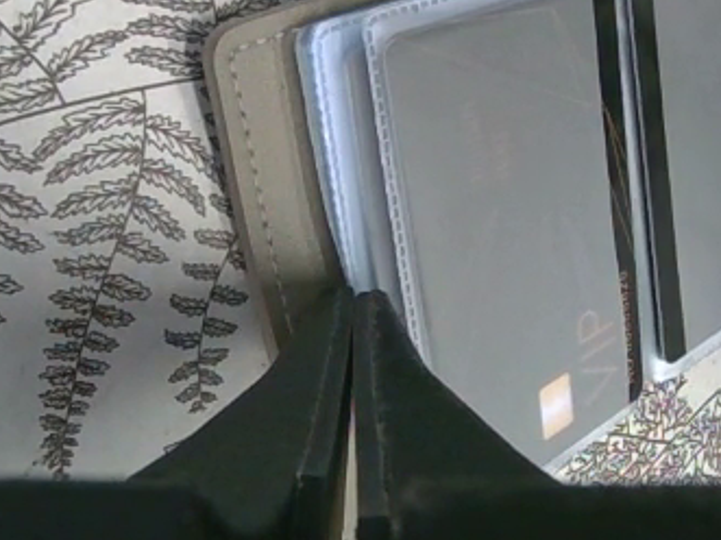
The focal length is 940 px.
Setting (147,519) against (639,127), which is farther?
(639,127)

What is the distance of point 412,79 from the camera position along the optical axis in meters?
0.147

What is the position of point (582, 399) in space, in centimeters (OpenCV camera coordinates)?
(4.3, 2.5, 18.5)

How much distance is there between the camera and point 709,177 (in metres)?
0.200

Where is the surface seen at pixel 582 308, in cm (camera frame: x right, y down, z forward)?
(4.2, 0.7, 18.0)

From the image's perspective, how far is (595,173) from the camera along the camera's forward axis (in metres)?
0.176

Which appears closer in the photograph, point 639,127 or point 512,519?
point 512,519

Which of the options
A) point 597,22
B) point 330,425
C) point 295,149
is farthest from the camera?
point 597,22

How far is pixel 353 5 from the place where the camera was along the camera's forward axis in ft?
0.466

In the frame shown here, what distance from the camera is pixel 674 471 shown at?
0.776 ft

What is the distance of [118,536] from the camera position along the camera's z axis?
34mm

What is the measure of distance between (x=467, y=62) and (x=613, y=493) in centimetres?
12.5

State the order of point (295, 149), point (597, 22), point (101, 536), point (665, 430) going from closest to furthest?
point (101, 536) → point (295, 149) → point (597, 22) → point (665, 430)

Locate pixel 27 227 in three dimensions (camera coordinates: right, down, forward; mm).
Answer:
(-43, -6, 121)

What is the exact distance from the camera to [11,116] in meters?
0.117

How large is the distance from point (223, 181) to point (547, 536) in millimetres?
110

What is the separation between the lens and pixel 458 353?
0.162m

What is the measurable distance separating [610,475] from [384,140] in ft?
0.371

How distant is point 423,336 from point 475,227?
0.068ft

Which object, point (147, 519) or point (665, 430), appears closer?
point (147, 519)

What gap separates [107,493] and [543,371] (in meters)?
0.148

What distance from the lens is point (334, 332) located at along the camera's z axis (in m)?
0.123

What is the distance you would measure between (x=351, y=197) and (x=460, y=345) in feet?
0.115
